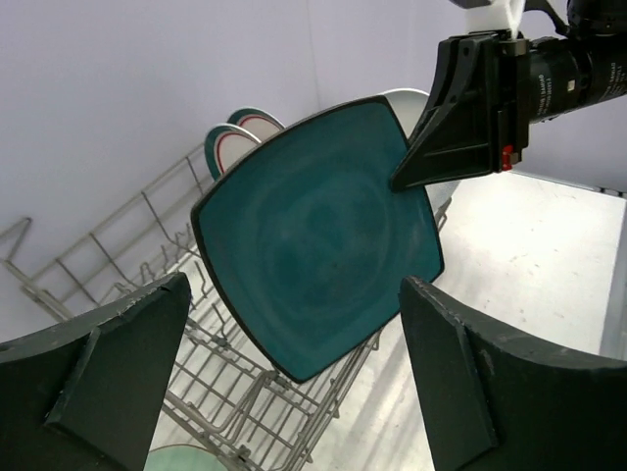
How far is the plate seen at (308,239) from the end of the gripper fingers?
Distance is 14.4 cm.
How far is the rack seen at (260,421) from the end of the gripper fingers?
Distance is 43.5 cm.
